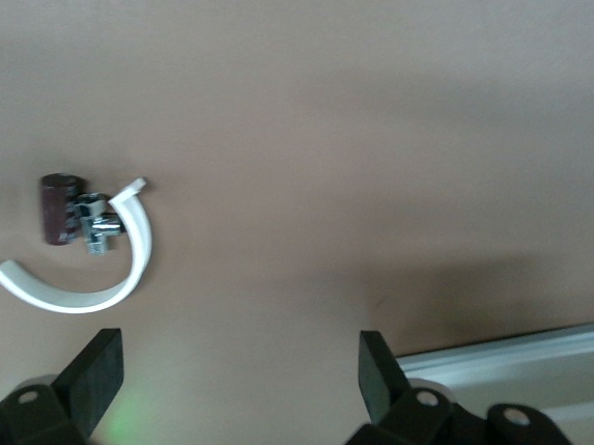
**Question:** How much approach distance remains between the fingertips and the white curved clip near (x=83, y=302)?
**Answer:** 24.1 centimetres along the approach axis.

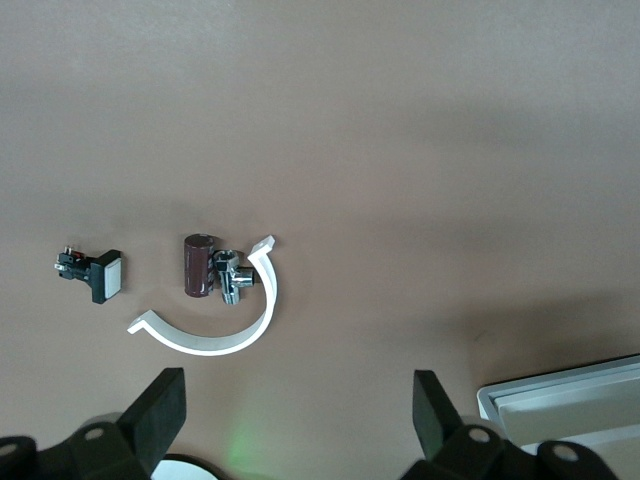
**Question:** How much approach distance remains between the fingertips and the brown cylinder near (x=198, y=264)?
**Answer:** 22.9 centimetres along the approach axis.

